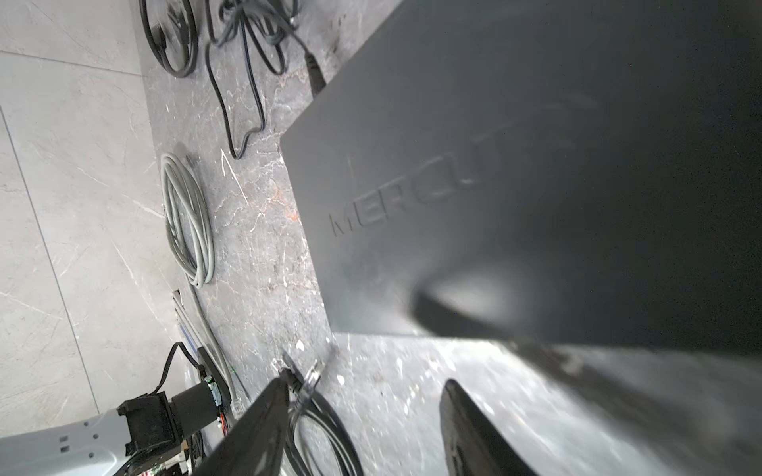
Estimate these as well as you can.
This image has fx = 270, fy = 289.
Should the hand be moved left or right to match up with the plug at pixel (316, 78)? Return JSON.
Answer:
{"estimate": "left"}
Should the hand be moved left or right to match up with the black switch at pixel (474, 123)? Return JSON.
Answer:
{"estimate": "right"}
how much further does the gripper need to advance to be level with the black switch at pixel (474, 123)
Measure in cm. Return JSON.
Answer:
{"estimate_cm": 1.7}
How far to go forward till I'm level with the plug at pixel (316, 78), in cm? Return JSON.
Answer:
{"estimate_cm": 9.3}
